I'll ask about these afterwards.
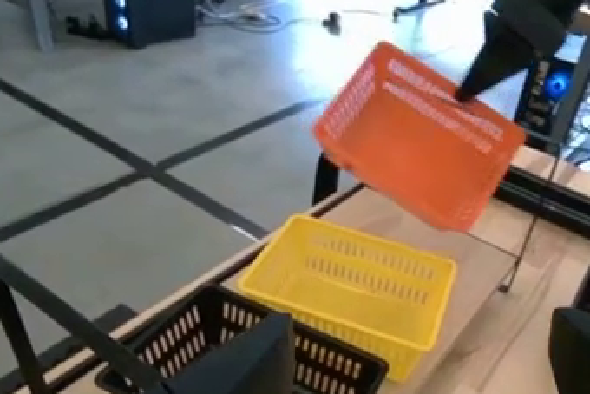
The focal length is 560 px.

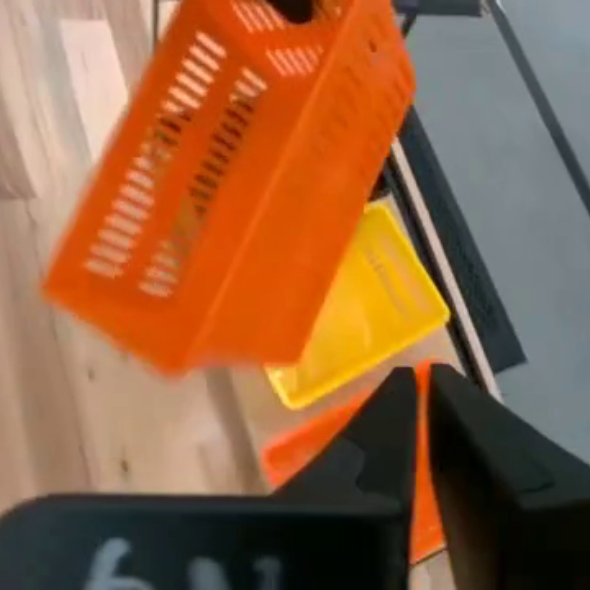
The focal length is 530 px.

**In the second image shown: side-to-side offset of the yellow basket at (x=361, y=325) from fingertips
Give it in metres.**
left 0.020

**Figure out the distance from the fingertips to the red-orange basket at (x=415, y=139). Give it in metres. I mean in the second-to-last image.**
0.402

